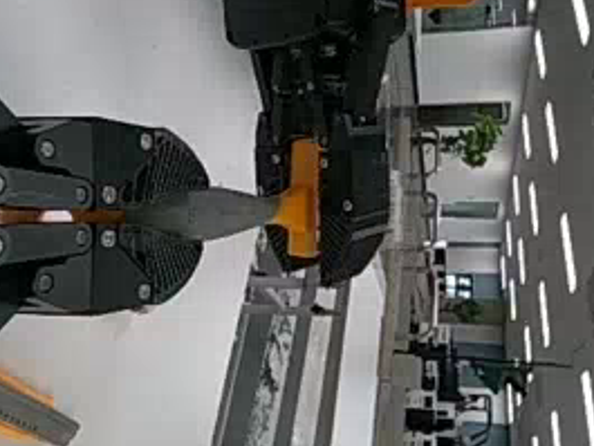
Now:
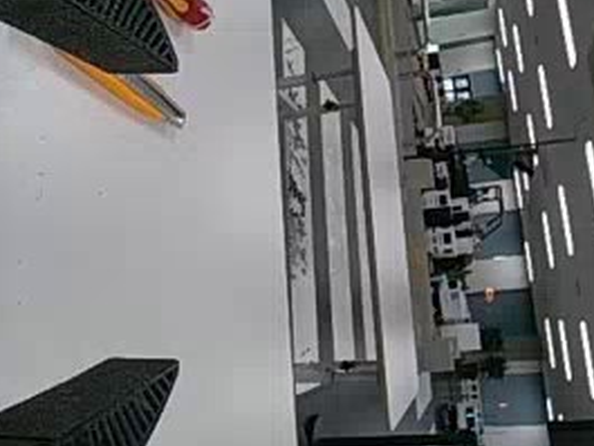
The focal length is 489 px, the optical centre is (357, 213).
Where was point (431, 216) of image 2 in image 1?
[413, 417]
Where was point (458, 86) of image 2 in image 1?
[460, 283]
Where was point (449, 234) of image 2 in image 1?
[430, 442]
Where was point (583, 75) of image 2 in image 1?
[582, 301]
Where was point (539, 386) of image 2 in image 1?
out of view
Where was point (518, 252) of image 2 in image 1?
out of view
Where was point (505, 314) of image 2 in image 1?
out of view
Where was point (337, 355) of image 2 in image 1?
out of view
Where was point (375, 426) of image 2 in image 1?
out of view
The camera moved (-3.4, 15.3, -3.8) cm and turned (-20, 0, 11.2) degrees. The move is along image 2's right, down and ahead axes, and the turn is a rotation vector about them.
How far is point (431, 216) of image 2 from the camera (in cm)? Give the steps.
Same point in image 1: (413, 417)
Lens distortion: small
Corrected for the turn = (413, 417) rotated by (20, 0, -11.2) degrees = (429, 223)
Parallax in y = 223 - 216 = 7 px, too small to triangulate
Depth ≈ 960.3 cm
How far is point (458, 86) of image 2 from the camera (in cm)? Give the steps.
Same point in image 1: (460, 283)
Lens distortion: small
Corrected for the turn = (460, 283) rotated by (20, 0, -11.2) degrees = (457, 89)
Parallax in y = 89 - 86 = 3 px, too small to triangulate
Depth ≈ 992.1 cm
